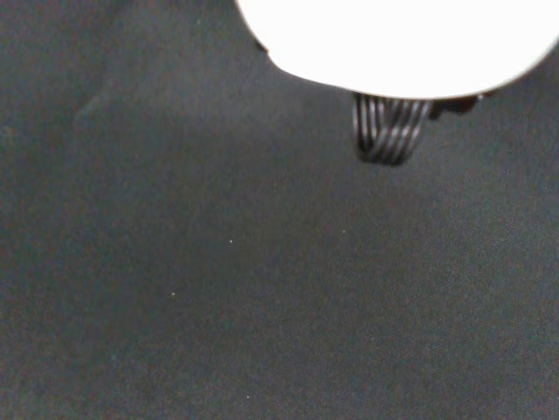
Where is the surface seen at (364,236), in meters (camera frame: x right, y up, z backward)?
(0.031, -0.010, -0.197)

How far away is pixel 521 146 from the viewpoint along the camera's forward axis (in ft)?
0.684

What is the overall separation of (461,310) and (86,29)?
180mm

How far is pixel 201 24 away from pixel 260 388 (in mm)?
143

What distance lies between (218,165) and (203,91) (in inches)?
1.24

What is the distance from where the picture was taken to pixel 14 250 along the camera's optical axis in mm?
191

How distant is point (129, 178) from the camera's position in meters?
0.200

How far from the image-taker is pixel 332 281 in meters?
0.192

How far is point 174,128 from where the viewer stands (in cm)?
20.5

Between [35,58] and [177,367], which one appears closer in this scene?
[177,367]

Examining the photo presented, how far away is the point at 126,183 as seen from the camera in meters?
0.199

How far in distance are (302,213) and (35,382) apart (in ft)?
0.352

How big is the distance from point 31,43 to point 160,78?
5.3cm

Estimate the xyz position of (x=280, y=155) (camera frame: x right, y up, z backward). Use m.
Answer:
(0.000, 0.021, -0.204)

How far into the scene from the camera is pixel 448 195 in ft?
0.663

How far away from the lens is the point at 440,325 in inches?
7.44

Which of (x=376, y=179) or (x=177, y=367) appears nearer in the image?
(x=177, y=367)

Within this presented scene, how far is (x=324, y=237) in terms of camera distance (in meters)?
0.196

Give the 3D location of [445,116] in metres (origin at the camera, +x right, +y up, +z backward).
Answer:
(0.064, 0.037, -0.211)

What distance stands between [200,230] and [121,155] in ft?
0.138
